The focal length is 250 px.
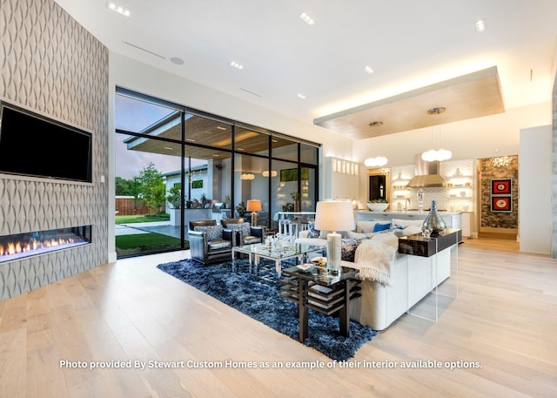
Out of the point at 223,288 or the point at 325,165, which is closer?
the point at 223,288

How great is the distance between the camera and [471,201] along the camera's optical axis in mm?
8398

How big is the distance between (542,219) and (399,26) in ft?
18.7

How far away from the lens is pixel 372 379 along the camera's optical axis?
67.7 inches

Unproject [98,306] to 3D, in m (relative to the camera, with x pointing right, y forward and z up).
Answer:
(-2.05, 2.89, -1.22)

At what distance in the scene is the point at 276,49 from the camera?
476cm

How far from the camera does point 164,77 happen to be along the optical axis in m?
5.58

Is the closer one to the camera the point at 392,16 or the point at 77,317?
the point at 77,317

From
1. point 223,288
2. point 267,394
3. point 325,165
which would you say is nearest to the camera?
point 267,394

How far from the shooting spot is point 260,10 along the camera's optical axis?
3.77 meters

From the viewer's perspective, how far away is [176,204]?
244 inches

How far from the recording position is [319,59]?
5.10m

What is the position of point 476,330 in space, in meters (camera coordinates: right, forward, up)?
(1.87, 2.40, -1.24)

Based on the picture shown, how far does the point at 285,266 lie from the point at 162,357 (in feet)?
9.80

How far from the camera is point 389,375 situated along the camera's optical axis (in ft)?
5.77

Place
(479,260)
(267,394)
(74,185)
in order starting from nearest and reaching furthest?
1. (267,394)
2. (74,185)
3. (479,260)

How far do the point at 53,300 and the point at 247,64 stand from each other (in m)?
5.05

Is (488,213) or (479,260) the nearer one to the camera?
(479,260)

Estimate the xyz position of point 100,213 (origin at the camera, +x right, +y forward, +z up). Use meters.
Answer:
(-3.30, 4.70, -0.27)

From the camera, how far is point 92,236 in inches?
178

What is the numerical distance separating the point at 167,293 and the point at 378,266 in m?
2.60

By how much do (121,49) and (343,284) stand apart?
225 inches

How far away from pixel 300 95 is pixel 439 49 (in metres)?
3.23
